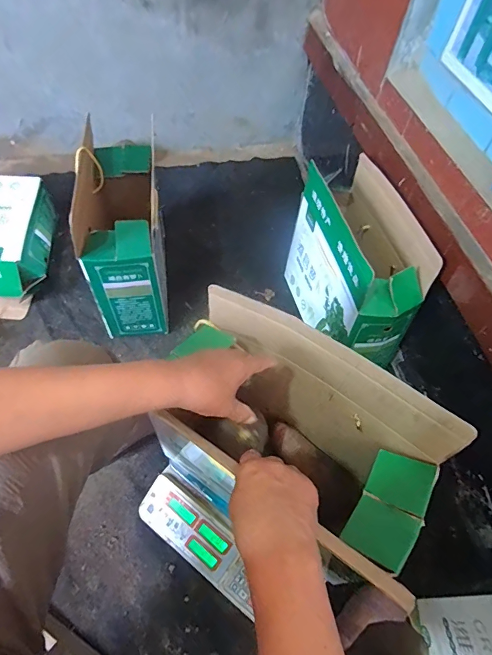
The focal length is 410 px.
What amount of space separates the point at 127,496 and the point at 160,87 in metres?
1.106

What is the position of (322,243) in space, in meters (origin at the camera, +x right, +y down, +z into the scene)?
(0.162, -0.178, 0.862)

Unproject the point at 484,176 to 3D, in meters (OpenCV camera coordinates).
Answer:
(0.376, -0.238, 0.642)

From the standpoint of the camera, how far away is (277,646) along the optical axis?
269 millimetres

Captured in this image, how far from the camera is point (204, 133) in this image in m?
1.316

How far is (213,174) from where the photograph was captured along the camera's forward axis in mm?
1290

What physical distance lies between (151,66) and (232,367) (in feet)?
3.602

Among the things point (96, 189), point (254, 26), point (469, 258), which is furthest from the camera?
point (254, 26)

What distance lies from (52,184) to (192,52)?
54.4 centimetres

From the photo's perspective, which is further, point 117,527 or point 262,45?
point 262,45

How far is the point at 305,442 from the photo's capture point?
65.2cm

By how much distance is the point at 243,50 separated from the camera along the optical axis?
1.143 metres

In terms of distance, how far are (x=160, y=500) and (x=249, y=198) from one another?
2.930 ft

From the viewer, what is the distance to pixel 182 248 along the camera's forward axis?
45.53 inches

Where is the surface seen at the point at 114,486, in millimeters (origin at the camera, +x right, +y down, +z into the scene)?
(-250, 303, 775)

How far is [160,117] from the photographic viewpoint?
4.013ft

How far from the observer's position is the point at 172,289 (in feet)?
3.658

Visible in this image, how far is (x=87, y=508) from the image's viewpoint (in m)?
0.749

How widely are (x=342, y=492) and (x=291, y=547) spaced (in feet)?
1.089

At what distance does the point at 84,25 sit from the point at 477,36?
0.921 meters

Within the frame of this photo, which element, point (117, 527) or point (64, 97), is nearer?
point (117, 527)

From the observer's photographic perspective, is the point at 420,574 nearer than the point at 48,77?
Yes

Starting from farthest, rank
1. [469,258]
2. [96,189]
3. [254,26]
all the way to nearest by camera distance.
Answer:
[254,26] > [96,189] > [469,258]
